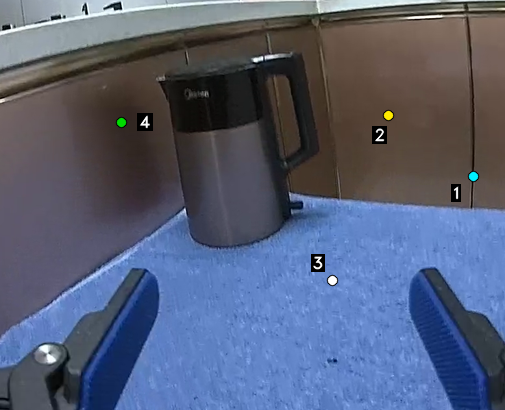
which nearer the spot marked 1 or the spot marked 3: The spot marked 3
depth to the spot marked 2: 112 cm
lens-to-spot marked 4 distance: 57 cm
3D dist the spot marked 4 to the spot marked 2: 83 cm
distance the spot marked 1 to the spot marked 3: 85 cm
